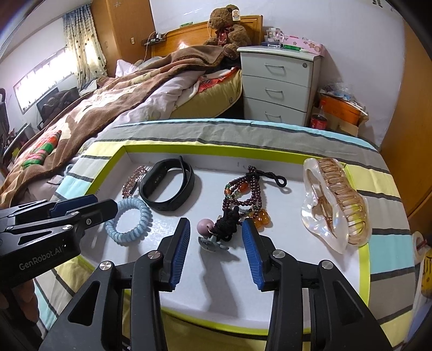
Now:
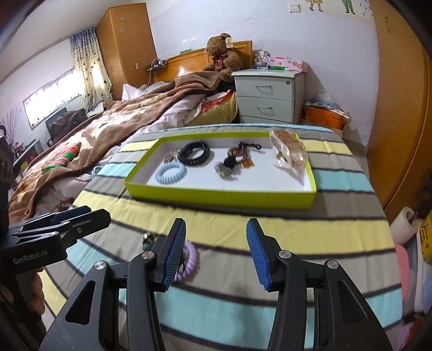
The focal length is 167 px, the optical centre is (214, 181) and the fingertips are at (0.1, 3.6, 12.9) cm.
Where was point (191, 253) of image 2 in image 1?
out of view
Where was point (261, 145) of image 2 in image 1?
[285, 177]
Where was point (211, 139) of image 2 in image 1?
[198, 156]
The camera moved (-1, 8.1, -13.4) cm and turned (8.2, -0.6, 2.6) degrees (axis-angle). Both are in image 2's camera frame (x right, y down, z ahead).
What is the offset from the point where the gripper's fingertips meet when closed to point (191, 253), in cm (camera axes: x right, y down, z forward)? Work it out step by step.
Same point in image 1: out of view, so can't triangulate
Depth ≈ 16.4 cm
Right of the camera ≈ -2.4 cm
Down from the camera ≈ 7.6 cm
Offset = (right, down, depth) − fingertips = (-2.4, 7.6, 16.4) − (0.1, 3.6, 12.9) = (-2.5, 4.0, 3.5) cm
If I closed now, would that point be between the fingertips? no
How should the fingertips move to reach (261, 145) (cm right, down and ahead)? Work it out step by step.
Same point in image 1: (285, 177)
Lens distortion: small
Without the rotation = (285, 177) rotated by (-8.2, 0.6, -2.6) degrees = (288, 198)
Disparity in y = 198 − 145 = 53 px
Pixels from centre = 198 − 181 = 17 px
Depth = (focal length × move down − pixels from centre × move ahead) ÷ disparity = (167 × 8.1 − 17 × (-13.4)) ÷ 53 = (1352.7 − (-227.8)) ÷ 53 = 1580.5 ÷ 53 = 29.8 cm
Right of the camera ≈ 8.7 cm
Down from the camera ≈ -6.8 cm
Offset = (right, down, depth) − fingertips = (8.7, -6.8, 29.8) − (0.1, 3.6, 12.9) = (8.6, -10.4, 16.9) cm
If I closed now, would that point be between the fingertips? no
